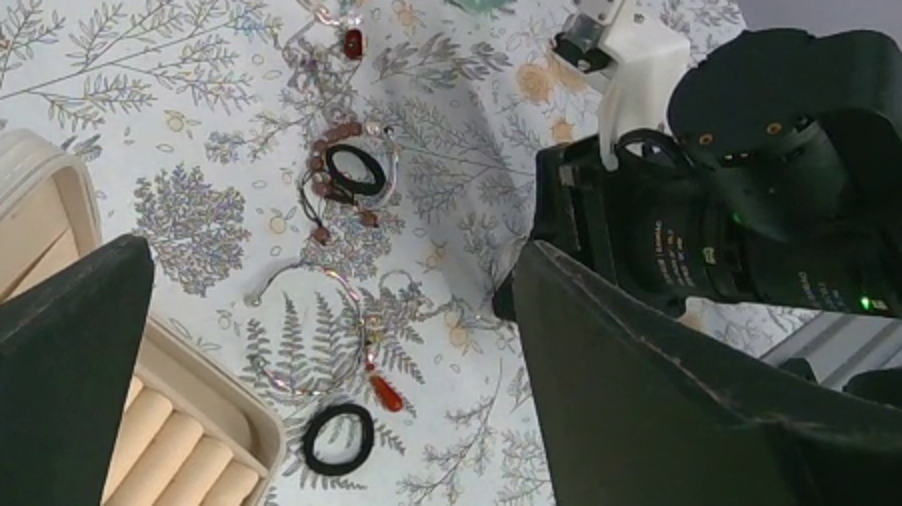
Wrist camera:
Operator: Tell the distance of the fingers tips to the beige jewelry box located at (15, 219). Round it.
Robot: 13 centimeters
